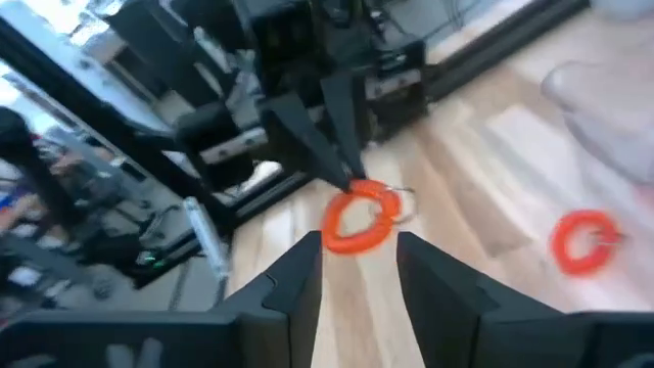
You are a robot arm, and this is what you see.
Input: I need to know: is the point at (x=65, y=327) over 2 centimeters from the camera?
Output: Yes
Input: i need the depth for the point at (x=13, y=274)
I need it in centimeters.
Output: Estimated at 287.4 centimeters.
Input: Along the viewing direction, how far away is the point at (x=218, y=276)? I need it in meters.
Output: That's 0.560 meters.
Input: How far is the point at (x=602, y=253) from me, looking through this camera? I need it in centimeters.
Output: 25.9 centimeters from the camera.
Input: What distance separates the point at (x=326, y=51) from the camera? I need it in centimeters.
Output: It's 23.7 centimeters away.
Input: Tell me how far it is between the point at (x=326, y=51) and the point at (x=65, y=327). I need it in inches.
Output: Around 9.1 inches, point to point.
